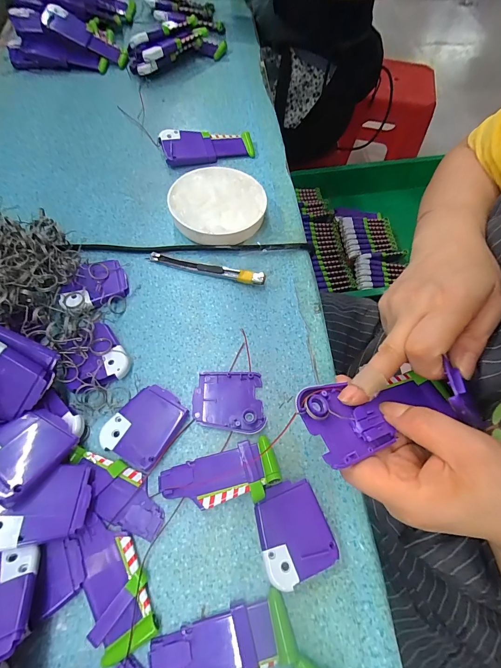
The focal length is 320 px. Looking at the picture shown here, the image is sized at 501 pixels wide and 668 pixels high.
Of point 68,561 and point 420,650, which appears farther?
point 420,650

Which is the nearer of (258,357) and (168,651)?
(168,651)

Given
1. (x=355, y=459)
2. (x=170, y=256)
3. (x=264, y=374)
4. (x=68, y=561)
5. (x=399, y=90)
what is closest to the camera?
(x=355, y=459)

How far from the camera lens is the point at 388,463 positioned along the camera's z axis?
19.4cm

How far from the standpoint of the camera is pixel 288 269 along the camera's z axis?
351 mm

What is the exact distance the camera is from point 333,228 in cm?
72.9

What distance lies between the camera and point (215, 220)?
34.9 cm

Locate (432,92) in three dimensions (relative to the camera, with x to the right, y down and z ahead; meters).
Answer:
(0.620, -0.824, 1.094)

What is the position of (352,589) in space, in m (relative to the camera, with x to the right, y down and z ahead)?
(0.072, 0.181, 0.227)

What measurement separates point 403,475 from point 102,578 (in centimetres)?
21.1

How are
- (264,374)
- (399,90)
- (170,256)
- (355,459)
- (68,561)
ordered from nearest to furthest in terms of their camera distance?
(355,459), (68,561), (264,374), (170,256), (399,90)

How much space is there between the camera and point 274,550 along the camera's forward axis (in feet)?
0.75

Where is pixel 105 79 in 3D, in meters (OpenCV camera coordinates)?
(-0.220, -0.387, 0.488)

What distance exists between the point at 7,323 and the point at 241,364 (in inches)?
7.87

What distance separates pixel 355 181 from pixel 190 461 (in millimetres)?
791

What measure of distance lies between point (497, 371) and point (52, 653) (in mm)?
341

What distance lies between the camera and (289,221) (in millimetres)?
382

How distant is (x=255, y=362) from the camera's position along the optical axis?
304 millimetres

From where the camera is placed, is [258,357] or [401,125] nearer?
[258,357]

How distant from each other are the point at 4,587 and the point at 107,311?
8.41 inches

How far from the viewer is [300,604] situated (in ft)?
0.73

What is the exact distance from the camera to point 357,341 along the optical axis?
42.8 centimetres

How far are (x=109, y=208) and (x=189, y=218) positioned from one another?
10.8 centimetres
